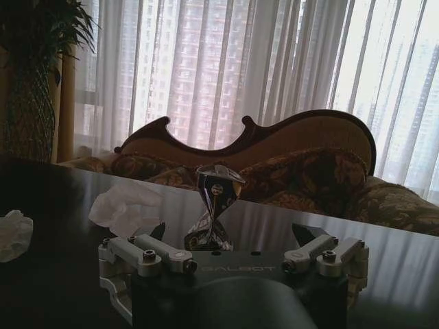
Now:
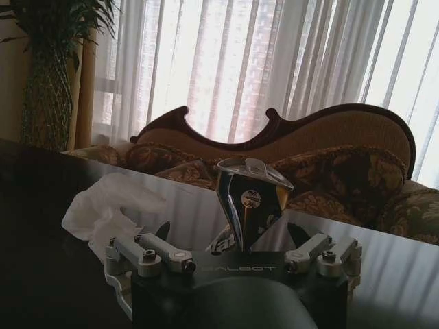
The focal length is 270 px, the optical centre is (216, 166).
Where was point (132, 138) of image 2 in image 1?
[116, 148]
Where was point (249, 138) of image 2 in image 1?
[228, 143]
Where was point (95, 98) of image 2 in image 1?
[75, 110]
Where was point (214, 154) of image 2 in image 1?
[196, 161]
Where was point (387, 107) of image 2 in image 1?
[351, 111]
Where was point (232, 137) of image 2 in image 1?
[212, 143]
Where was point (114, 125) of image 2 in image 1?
[96, 136]
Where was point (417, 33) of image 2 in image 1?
[373, 45]
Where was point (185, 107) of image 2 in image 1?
[166, 117]
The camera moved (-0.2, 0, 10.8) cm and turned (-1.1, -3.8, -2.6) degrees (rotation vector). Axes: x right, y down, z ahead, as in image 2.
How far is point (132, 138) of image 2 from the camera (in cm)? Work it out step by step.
Match in image 1: (116, 148)
Lens distortion: small
Without the rotation = (116, 148) rotated by (1.1, 3.8, 2.6) degrees = (137, 139)
Parallax in x = 137 - 132 = 5 px, too small to triangulate
Depth ~ 180.5 cm
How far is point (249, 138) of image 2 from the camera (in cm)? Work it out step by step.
Match in image 1: (228, 143)
Lens distortion: small
Without the rotation = (228, 143) rotated by (1.1, 3.8, 2.6) degrees = (247, 139)
Parallax in x = 247 - 249 = -2 px, too small to triangulate
Depth ~ 217.0 cm
